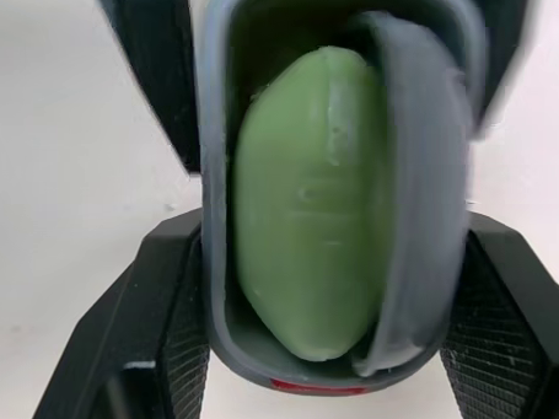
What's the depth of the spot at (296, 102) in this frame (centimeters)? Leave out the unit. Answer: 6.2
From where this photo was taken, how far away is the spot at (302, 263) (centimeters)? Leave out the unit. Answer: 6.4
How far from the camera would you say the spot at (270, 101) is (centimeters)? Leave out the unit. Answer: 6.6
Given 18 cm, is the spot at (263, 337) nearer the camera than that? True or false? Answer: True
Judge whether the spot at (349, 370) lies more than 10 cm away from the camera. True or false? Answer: False
